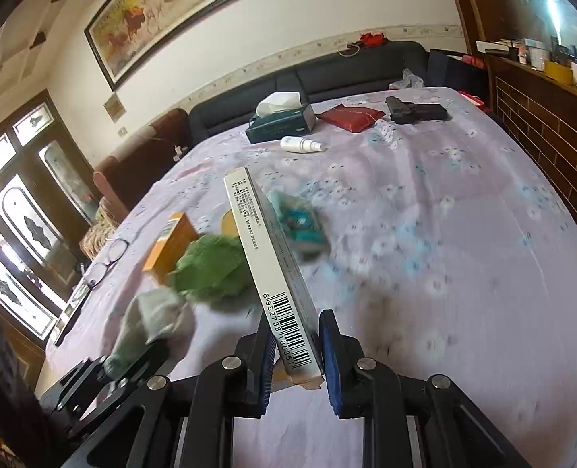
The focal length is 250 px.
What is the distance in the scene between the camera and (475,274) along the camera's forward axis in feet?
0.518

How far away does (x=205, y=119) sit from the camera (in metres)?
1.720

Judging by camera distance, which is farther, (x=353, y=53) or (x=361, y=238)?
(x=353, y=53)

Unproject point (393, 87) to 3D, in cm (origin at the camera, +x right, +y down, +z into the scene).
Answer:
(56.7, -82.7, 110.5)

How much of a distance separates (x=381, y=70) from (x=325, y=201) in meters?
1.354

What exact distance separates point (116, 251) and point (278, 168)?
39.6 cm

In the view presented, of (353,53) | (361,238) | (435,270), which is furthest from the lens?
(353,53)

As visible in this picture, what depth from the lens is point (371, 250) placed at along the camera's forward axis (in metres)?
0.221

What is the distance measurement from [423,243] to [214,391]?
0.677ft

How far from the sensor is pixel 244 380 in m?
0.072

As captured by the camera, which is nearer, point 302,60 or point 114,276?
point 114,276

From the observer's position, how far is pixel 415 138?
340mm

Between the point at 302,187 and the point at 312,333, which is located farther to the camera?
the point at 302,187

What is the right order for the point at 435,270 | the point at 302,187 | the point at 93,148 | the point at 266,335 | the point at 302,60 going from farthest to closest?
1. the point at 93,148
2. the point at 302,60
3. the point at 302,187
4. the point at 435,270
5. the point at 266,335

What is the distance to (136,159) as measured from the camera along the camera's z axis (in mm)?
1496

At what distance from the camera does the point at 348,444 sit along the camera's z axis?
4.33 inches

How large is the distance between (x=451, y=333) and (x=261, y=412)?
0.145 m

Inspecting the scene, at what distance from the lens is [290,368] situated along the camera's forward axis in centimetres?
9.4

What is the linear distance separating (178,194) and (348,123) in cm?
39.7

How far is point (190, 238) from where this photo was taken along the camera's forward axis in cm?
34.2

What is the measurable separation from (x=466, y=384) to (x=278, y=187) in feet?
1.107

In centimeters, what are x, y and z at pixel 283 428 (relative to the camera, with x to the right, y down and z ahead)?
(-0.5, 13.3, 13.2)

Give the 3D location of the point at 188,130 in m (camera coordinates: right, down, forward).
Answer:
(-0.863, -0.905, 1.881)
